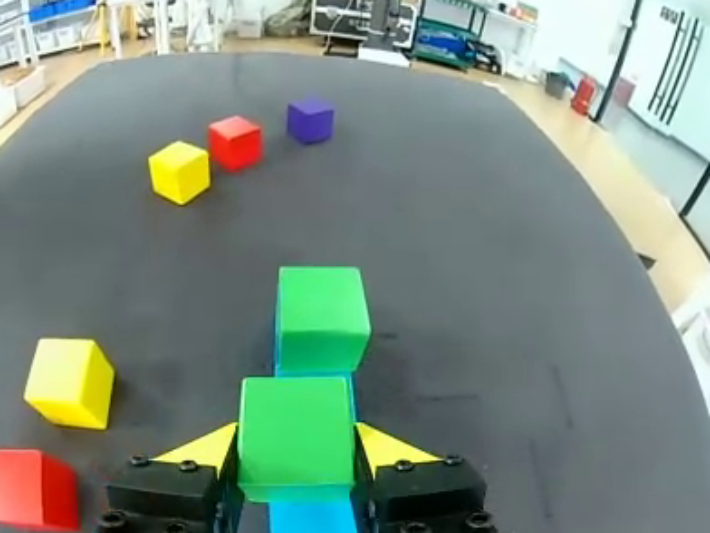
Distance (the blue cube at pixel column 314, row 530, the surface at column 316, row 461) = 4.1cm
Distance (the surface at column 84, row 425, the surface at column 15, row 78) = 364.0cm
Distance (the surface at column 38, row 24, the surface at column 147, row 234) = 522.7cm
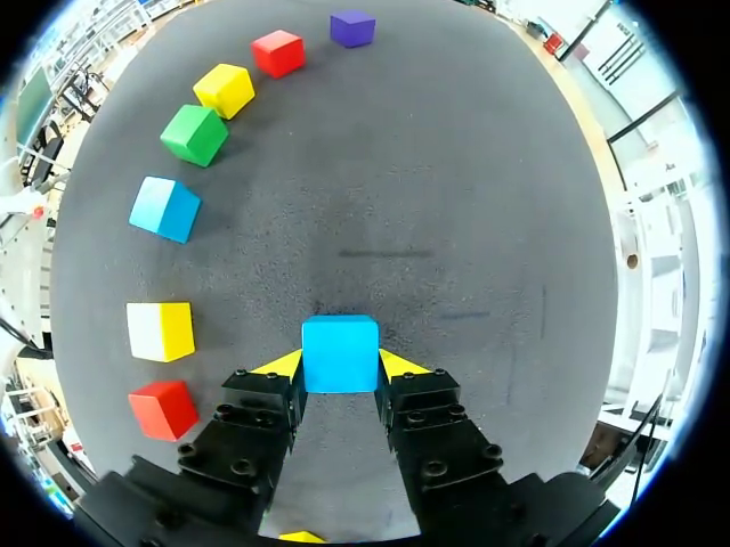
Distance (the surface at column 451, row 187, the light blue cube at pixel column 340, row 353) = 11.7cm
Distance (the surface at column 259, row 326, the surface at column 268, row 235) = 5.0cm
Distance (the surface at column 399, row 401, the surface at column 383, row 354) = 3.1cm
